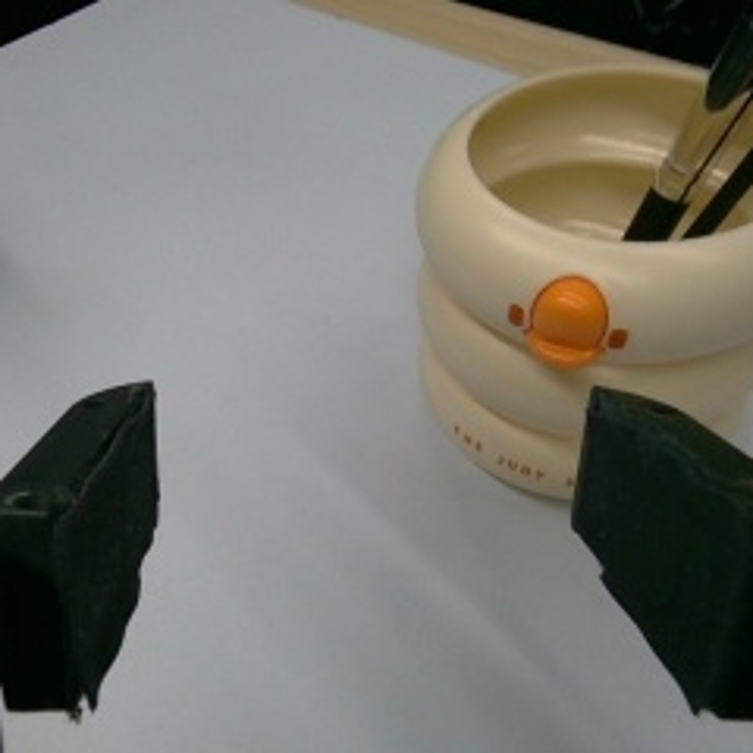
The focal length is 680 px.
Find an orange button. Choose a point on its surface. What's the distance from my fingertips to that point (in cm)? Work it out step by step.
Where the fingertips would meet: at (354, 416), depth ≈ 11.2 cm
Orange button: at (572, 318), depth ≈ 15.1 cm
Forward = object depth - fingertip depth = 15.1 - 11.2 = 3.9 cm
Right of the fingertips ≈ 5.1 cm
Down from the fingertips ≈ -1.9 cm
Distance = √(forward² + right² + down²) = √(3.9² + 5.1² + (-1.9)²) = 6.7 cm
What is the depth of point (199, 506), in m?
0.240
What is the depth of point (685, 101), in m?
0.193
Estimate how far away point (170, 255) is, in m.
0.332
